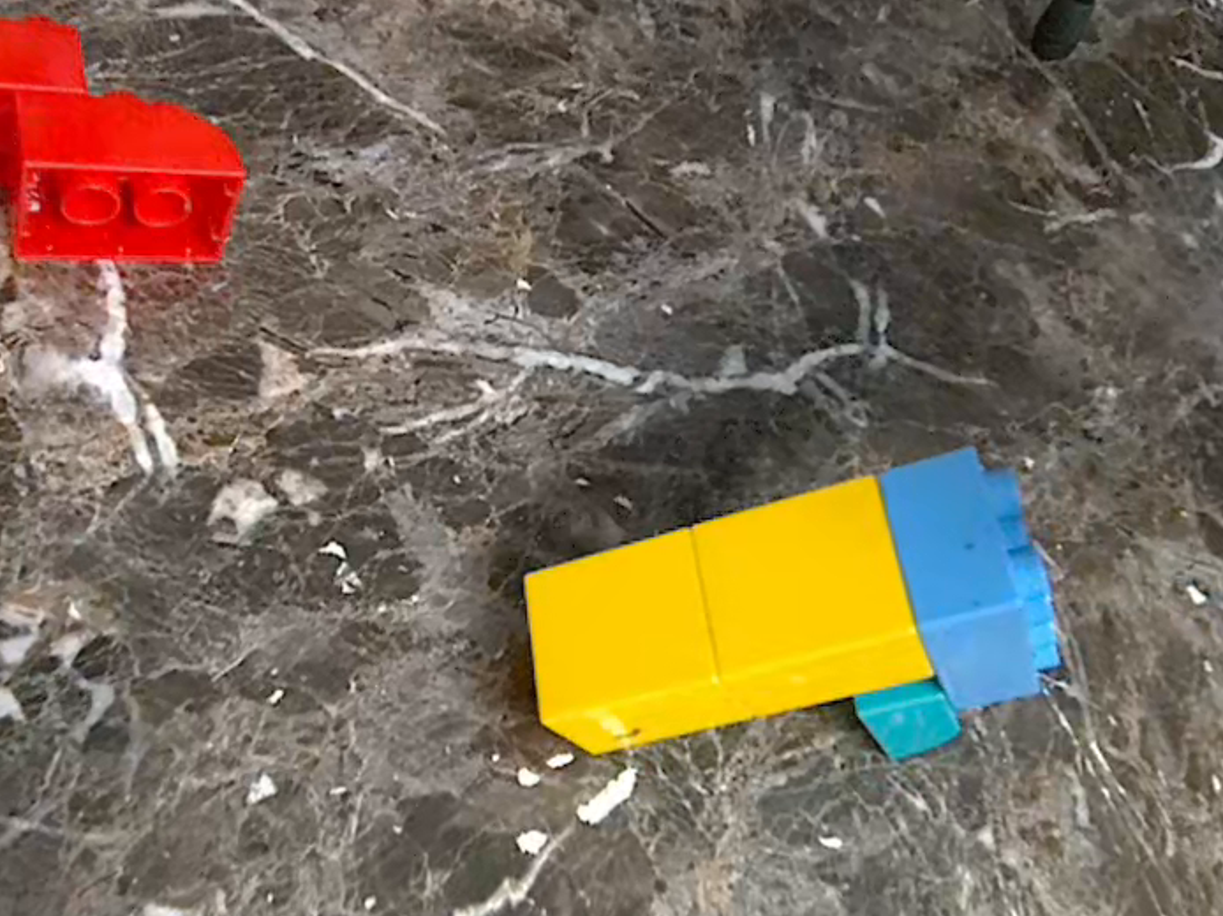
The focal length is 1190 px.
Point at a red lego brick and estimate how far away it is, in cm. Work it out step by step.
Location: (136, 173)
Edge pixels: (19, 174), (245, 182)
Size in pixels = √((245 - 19)² + (182 - 174)²) = 226 px
Physical size ≈ 4.8 cm
Distance from the camera = focal length · physical size / size in pixels = 1190 · 4.8 / 226 = 25.3 cm
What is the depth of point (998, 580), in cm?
22.2
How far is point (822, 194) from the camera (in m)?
0.402
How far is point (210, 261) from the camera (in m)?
0.292
